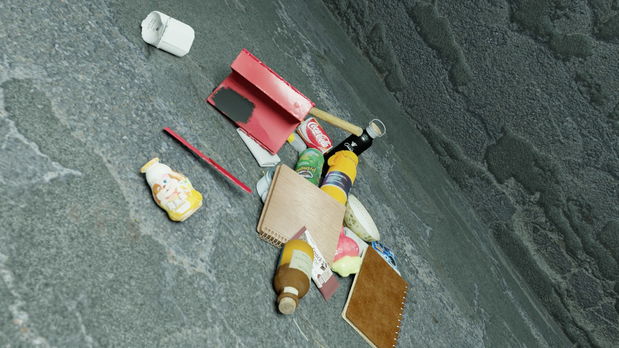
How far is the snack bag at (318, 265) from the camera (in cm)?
93.8
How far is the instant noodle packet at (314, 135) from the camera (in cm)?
136.9
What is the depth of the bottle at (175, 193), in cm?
72.6
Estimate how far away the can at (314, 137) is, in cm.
127.3
